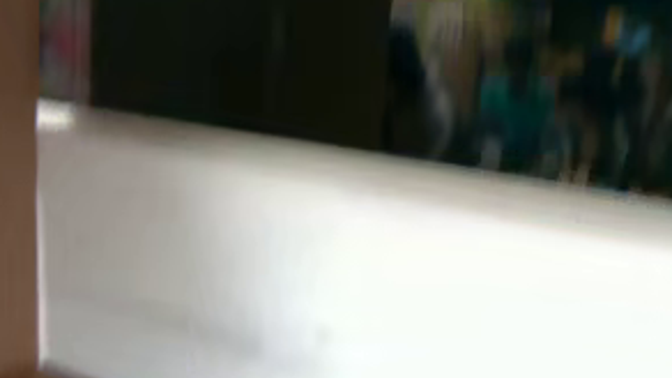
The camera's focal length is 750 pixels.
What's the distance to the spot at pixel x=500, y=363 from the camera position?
Around 779 mm
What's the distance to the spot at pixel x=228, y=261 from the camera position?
Around 984 mm
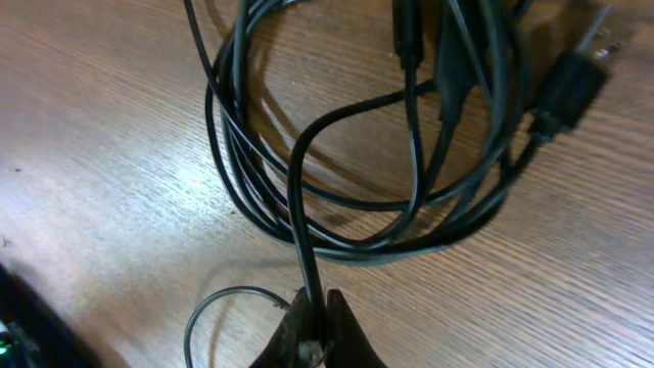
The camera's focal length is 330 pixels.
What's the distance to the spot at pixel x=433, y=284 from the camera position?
Around 127 mm
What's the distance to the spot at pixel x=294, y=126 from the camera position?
Around 145 mm
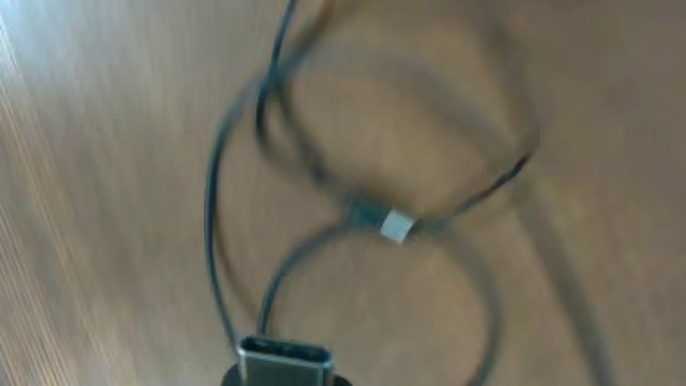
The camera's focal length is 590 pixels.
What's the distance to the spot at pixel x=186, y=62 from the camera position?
Around 294 mm
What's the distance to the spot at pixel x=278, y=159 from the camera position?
Around 293 mm
